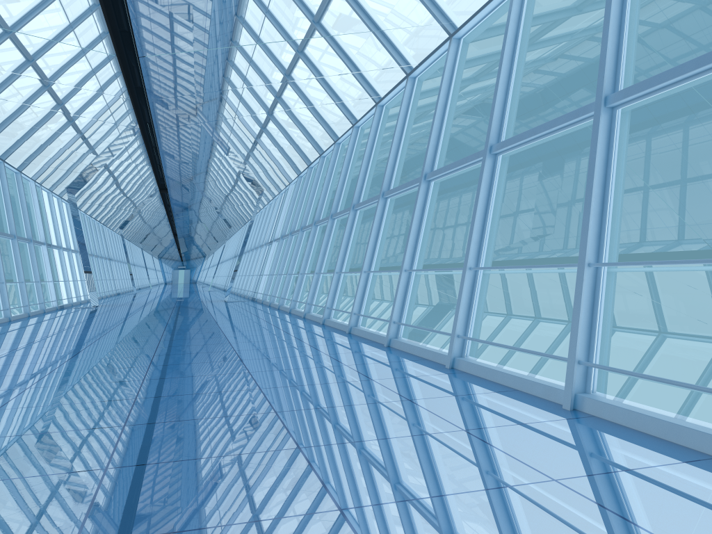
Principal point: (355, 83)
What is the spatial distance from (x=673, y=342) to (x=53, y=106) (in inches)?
1813

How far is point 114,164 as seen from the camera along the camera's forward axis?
1514cm

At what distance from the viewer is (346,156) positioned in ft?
47.8

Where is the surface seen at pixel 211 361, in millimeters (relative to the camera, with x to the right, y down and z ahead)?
(-1671, 3216, 6820)

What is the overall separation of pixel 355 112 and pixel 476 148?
25249 mm

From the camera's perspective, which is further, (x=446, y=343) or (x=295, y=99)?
(x=446, y=343)

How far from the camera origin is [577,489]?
2575mm

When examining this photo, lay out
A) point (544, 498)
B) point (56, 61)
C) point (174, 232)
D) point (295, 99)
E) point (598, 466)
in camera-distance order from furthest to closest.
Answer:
point (174, 232), point (295, 99), point (56, 61), point (598, 466), point (544, 498)

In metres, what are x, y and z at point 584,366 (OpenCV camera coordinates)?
(1.60, 1.99, 4.13)

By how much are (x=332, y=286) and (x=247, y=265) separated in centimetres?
1255

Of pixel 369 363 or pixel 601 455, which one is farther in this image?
pixel 369 363

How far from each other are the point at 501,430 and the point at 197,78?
6356 millimetres

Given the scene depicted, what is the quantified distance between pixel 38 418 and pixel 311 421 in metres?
2.02

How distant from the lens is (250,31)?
24.0 ft

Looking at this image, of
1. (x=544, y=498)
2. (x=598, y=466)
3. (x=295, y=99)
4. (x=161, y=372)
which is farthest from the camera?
(x=295, y=99)

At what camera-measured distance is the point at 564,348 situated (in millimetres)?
37019

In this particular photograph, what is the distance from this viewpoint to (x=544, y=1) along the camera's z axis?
48.8 m

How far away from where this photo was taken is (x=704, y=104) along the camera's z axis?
4974 cm

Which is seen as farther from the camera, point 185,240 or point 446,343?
point 185,240

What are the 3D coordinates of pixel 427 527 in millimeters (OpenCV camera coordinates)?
(273, 1686, 2236)

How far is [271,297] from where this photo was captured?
61.5ft

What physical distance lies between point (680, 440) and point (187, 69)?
679 cm

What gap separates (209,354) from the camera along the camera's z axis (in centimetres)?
737
